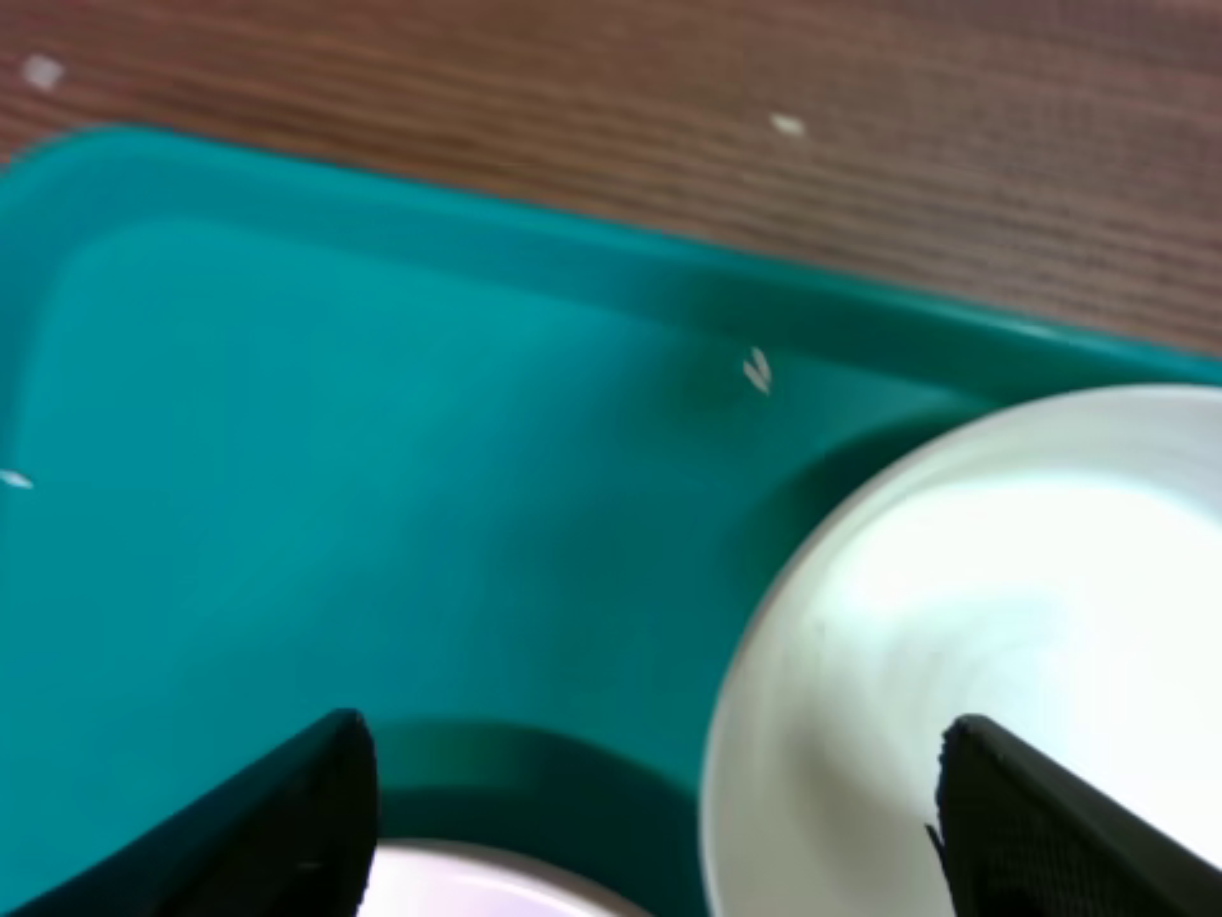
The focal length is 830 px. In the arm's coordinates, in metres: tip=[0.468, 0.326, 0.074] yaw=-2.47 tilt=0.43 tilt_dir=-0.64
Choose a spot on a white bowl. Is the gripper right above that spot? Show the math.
White bowl: at (1151, 571)
Going straight down, the gripper lands at: (697, 625)
Gap right in the image ≈ 0.083 m
Gap up in the image ≈ 0.013 m
Image right, in the arm's axes = (cos(yaw), sin(yaw)) = (cos(-2.47), sin(-2.47)) = (-0.783, -0.622)
Image up, in the arm's axes = (-sin(yaw), cos(yaw)) = (0.622, -0.783)
Move = gap right * image right + gap up * image up = 0.083 * (-0.783, -0.622) + 0.013 * (0.622, -0.783) = (-0.057, -0.062) m
New position = tip + move = (0.468, 0.326) + (-0.057, -0.062) = (0.411, 0.264) m
Distance to move = sqrt((-0.057)^2 + (-0.062)^2) = 0.084 m
Lined up (within 0.02 m)? 0.084 >= 0.02, so no
